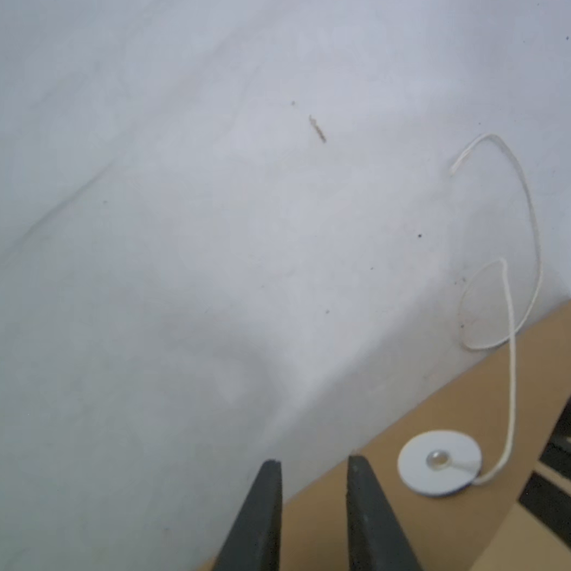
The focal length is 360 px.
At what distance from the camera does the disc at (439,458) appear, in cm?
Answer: 10.2
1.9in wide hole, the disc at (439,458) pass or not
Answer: Yes
